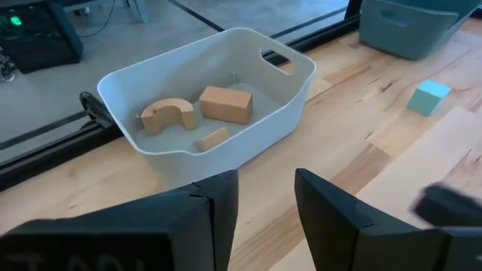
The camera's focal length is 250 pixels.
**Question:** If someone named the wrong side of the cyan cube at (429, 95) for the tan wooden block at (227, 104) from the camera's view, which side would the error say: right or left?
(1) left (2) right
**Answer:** (2) right

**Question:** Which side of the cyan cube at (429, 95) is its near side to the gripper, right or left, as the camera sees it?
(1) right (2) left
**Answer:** (2) left

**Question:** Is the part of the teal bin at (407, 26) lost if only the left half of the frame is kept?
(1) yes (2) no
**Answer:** (1) yes

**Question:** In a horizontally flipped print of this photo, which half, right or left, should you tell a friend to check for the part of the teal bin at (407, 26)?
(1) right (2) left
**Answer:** (2) left

